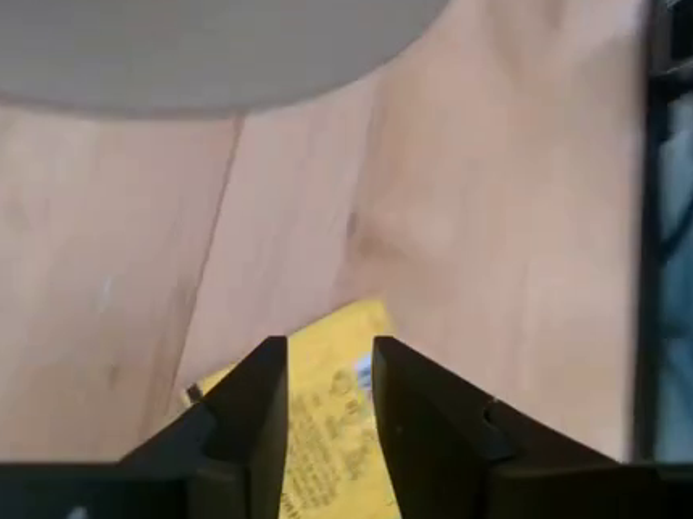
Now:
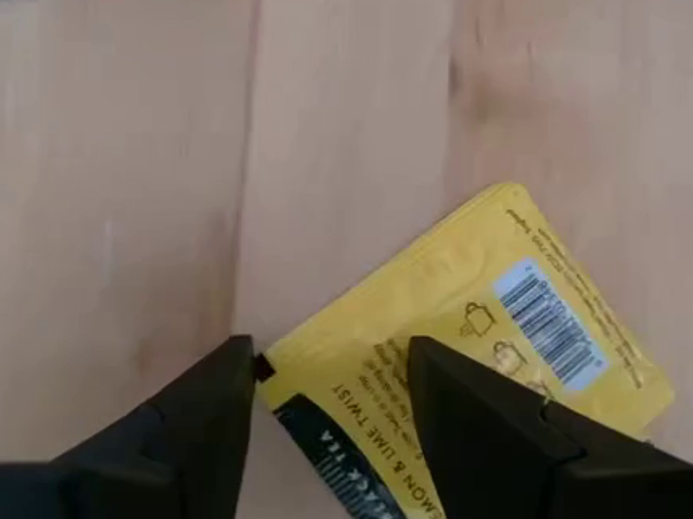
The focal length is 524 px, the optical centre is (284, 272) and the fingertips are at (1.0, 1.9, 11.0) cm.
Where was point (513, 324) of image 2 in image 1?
[361, 392]
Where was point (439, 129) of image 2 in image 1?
[337, 254]
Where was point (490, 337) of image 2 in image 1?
[346, 397]
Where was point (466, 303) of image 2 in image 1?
[336, 373]
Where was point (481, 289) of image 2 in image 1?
[346, 364]
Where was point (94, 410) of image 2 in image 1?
[72, 410]
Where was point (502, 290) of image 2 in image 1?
[358, 368]
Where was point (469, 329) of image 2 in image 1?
[335, 389]
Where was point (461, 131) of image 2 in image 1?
[351, 258]
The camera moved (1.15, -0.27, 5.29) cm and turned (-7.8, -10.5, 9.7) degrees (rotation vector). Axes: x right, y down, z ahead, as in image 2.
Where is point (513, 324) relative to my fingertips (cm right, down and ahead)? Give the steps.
In image 1: (361, 392)
Lens distortion: small
With the camera's turn undone = (361, 392) rotated by (7.8, 10.5, -9.7) degrees = (474, 300)
Shift in x = 474 - 513 = -39 px
Pixels from centre = 474 - 284 = 190 px
Depth = (focal length * move right - pixels from centre * move ahead) / shift = (524 * 1.15 - 190 * 5.29) / (-39) = (602.6 - 1005.1) / (-39) = -402.5 / (-39) = 10.3 cm
Right of the camera = (x - centre x) * depth / focal length = (513 - 284) * 10.3 / 524 = 4.5 cm
Down from the camera = (y - centre y) * depth / focal length = (324 - 272) * 10.3 / 524 = 1.0 cm
Offset = (right, down, depth) - fingertips = (4.5, 1.0, 10.3) - (1.0, 1.9, 11.0) = (3.5, -0.9, -0.7) cm
Between the fingers? maybe
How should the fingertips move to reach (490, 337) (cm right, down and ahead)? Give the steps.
In image 1: (346, 397)
Lens distortion: small
With the camera's turn undone = (346, 397) rotated by (7.8, 10.5, -9.7) degrees = (459, 307)
Shift in x = 459 - 490 = -31 px
Pixels from centre = 459 - 284 = 175 px
Depth = (focal length * move right - pixels from centre * move ahead) / shift = (524 * 1.15 - 175 * 5.29) / (-31) = (602.6 - 925.75) / (-31) = -323.15 / (-31) = 10.4 cm
Right of the camera = (x - centre x) * depth / focal length = (490 - 284) * 10.4 / 524 = 4.1 cm
Down from the camera = (y - centre y) * depth / focal length = (337 - 272) * 10.4 / 524 = 1.3 cm
Offset = (right, down, depth) - fingertips = (4.1, 1.3, 10.4) - (1.0, 1.9, 11.0) = (3.1, -0.6, -0.6) cm
Between the fingers? maybe
